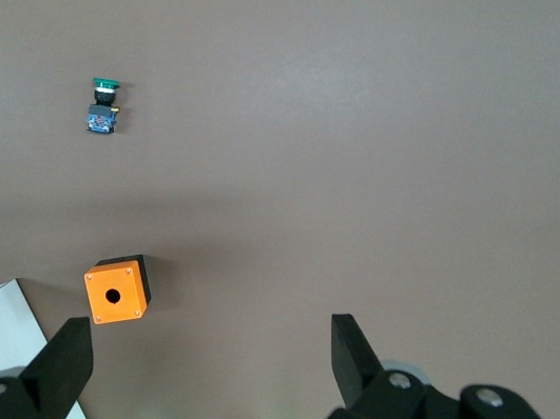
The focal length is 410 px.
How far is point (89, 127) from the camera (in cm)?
59.5
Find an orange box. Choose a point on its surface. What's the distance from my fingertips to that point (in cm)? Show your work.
Where the fingertips would meet: at (211, 322), depth: about 16.4 cm
Orange box: at (117, 287), depth: about 58.6 cm
Forward = object depth - fingertip depth = 58.6 - 16.4 = 42.2 cm
Right of the fingertips: about -16.3 cm
Down from the fingertips: about 10.4 cm
Distance = sqrt(forward^2 + right^2 + down^2) = sqrt(42.2^2 + (-16.3)^2 + 10.4^2) = 46.4 cm
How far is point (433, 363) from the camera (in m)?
0.66
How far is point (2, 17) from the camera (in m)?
0.61
